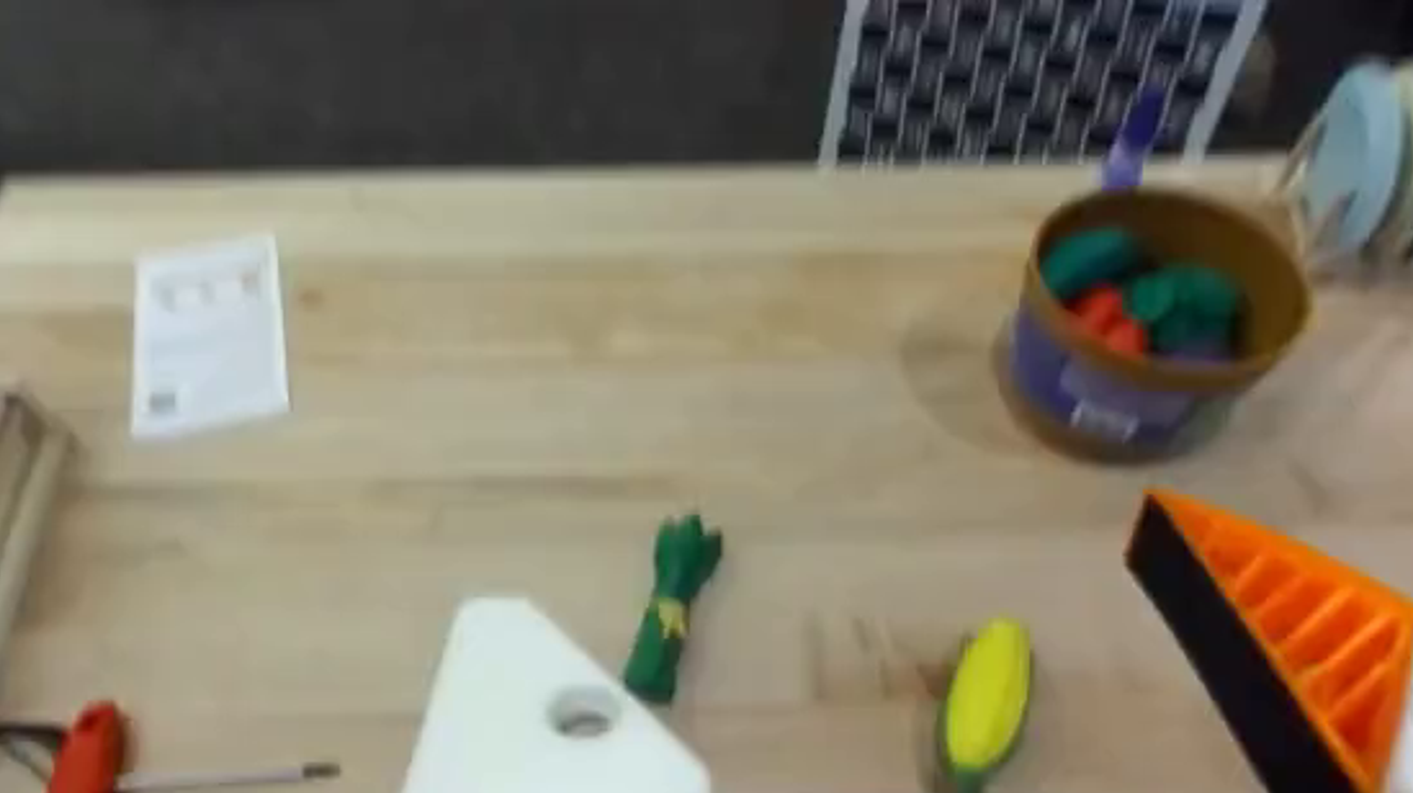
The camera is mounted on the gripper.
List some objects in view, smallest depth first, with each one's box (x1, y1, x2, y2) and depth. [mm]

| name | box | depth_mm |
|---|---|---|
| green toy vegetable | [623, 515, 721, 703] | 488 |
| brown and purple bucket | [999, 188, 1310, 461] | 498 |
| green toy vegetable | [1040, 227, 1145, 301] | 517 |
| green toy vegetable | [1125, 263, 1243, 353] | 519 |
| red toy vegetable | [1071, 286, 1148, 355] | 519 |
| pastel plate | [1302, 62, 1403, 252] | 579 |
| white paper sheet | [131, 237, 288, 438] | 607 |
| laptop keyboard | [834, 0, 1238, 165] | 1659 |

